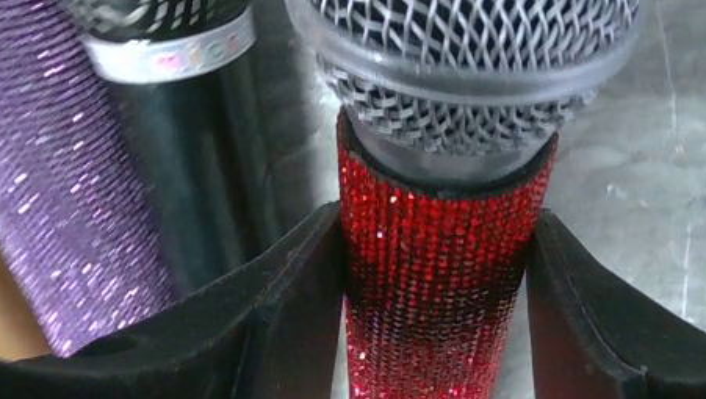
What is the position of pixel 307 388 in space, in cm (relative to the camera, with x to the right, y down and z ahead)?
(-0.6, 2.6, 10.1)

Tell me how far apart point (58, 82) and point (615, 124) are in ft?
0.459

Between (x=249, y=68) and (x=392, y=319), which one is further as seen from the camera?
(x=249, y=68)

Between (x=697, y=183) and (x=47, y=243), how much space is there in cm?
17.5

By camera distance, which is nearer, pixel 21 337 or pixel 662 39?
pixel 662 39

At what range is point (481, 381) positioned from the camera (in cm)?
15.9

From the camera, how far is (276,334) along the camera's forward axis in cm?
8.8

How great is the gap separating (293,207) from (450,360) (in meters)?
0.085

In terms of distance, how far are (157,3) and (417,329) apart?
3.34 inches

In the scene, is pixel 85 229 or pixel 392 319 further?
pixel 85 229

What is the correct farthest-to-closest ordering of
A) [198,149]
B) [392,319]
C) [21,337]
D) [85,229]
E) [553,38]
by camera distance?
1. [21,337]
2. [85,229]
3. [198,149]
4. [392,319]
5. [553,38]

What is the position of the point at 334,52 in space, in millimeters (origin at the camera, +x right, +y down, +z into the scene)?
(-2, -20, 91)

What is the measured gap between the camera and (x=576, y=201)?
0.622 ft

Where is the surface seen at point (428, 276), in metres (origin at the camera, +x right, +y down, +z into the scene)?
(0.014, 0.014, 0.127)

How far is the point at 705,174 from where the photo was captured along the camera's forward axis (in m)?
0.175

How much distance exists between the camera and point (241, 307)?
0.092 m

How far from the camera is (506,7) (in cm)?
8.2

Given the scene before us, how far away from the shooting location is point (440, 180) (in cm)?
10.8

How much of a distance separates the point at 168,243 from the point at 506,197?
0.106 metres

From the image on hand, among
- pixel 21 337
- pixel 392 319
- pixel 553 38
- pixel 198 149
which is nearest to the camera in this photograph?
pixel 553 38

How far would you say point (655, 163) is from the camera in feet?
0.579

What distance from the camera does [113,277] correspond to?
0.202 m

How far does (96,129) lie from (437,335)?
0.102 m
